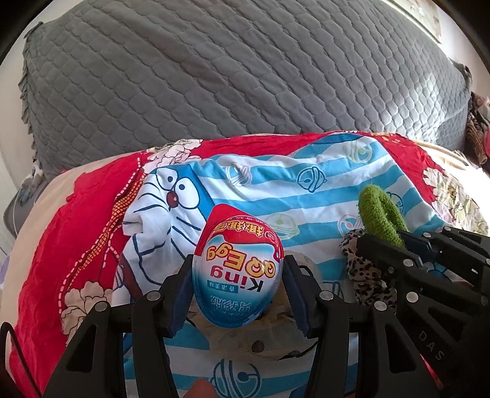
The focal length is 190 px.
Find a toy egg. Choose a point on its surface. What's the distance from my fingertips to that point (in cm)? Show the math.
Where the fingertips would meet: at (242, 259), depth ≈ 13.1 cm
Toy egg: at (237, 272), depth ≈ 8.5 cm
Forward = object depth − fingertip depth = 8.5 − 13.1 = -4.6 cm
Right of the fingertips ≈ -0.2 cm
Down from the fingertips ≈ -0.6 cm
Total distance = √(forward² + right² + down²) = √((-4.6)² + (-0.2)² + (-0.6)²) = 4.6 cm
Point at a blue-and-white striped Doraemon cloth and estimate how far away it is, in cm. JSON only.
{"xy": [306, 189], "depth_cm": 21.3}
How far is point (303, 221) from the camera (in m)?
0.191
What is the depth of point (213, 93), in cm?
34.8
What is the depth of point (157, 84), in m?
0.313
